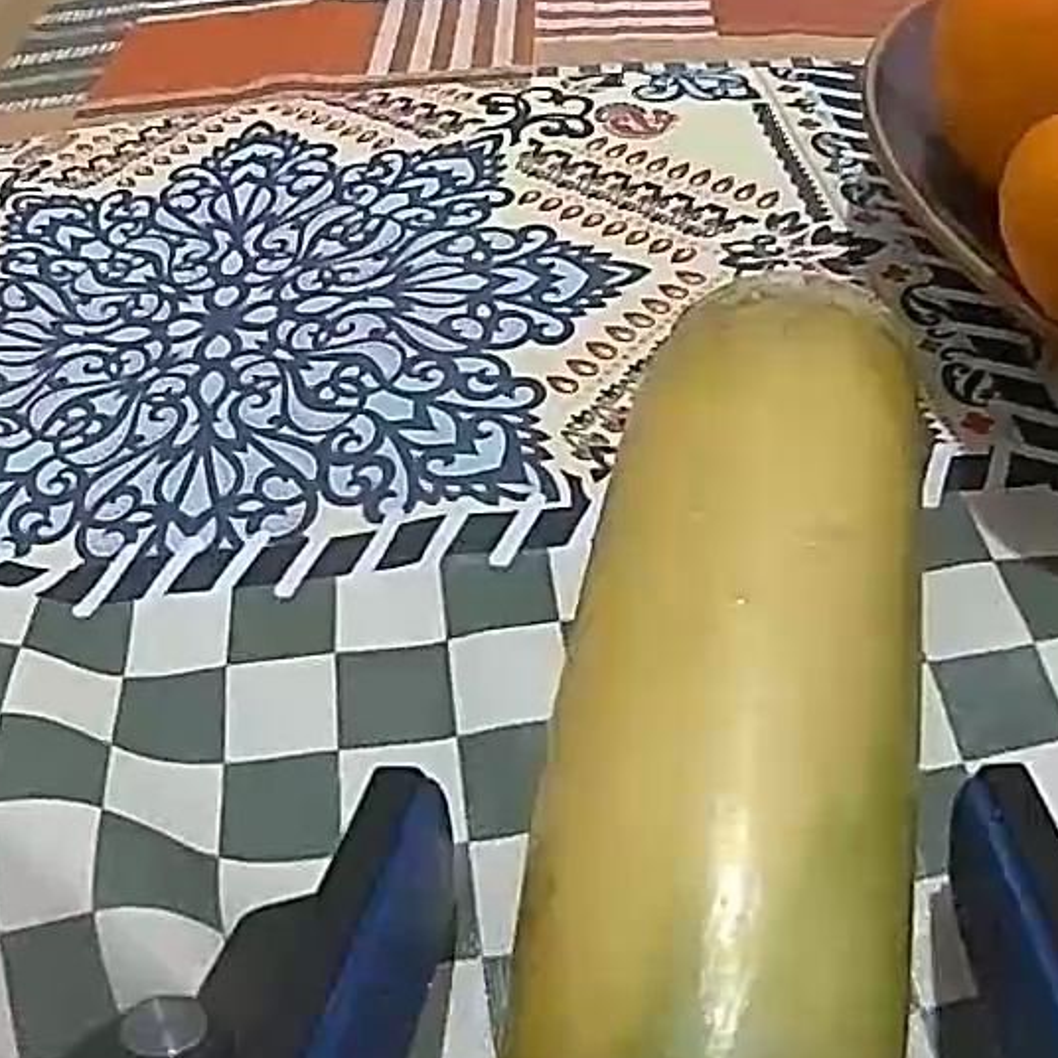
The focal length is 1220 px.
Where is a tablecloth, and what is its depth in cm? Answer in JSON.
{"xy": [233, 717], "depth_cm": 14.4}
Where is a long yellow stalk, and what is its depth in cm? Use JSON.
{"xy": [737, 776], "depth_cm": 10.4}
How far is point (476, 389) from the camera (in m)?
0.189
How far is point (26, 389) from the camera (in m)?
0.187
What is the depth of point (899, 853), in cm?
10.7
